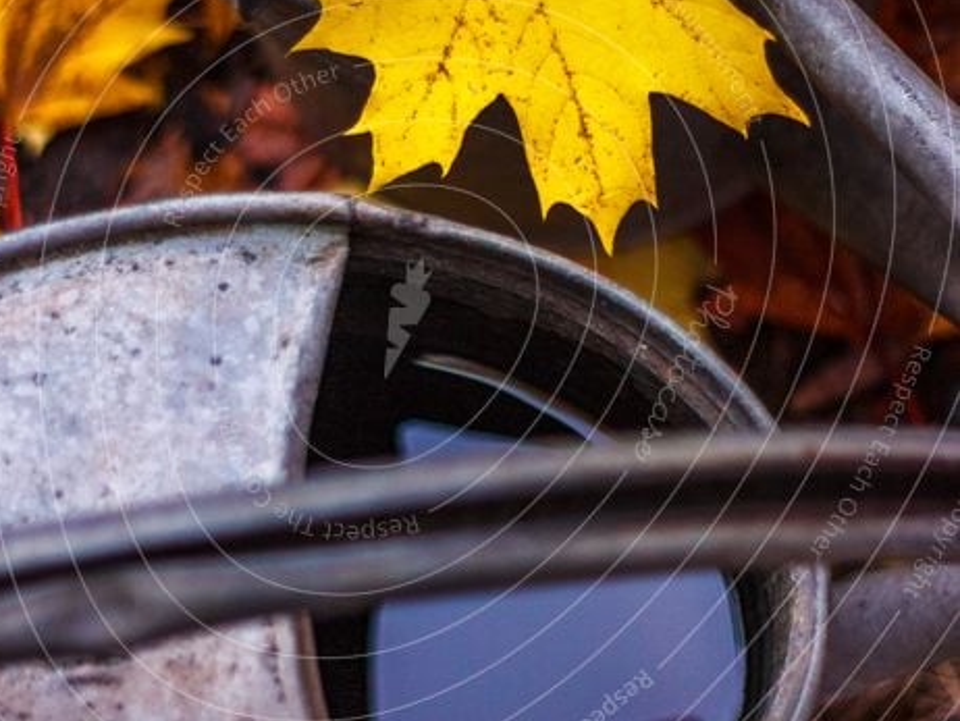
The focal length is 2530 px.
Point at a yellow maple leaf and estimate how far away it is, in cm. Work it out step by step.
Location: (551, 13)
Edges: (298, 46), (742, 13)
Apparent span = sqrt((742 - 298)^2 + (46 - 13)^2) = 445 px
Real span ≈ 9.1 cm
Distance from the camera = focal length * real span / apparent span = 2530 * 9.1 / 445 = 51.7 cm
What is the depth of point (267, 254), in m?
0.46
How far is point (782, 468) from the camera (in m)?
0.37
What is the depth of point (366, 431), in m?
0.51
